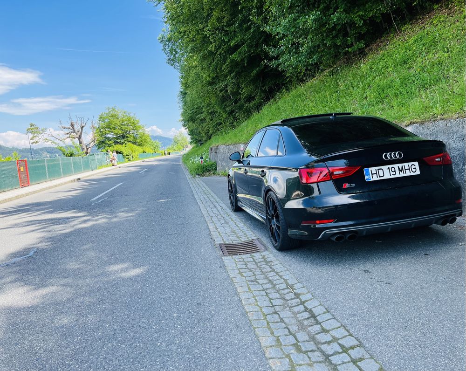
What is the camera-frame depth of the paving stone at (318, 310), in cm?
261.1
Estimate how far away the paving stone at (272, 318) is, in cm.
257.7
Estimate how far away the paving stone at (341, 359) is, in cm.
201.4
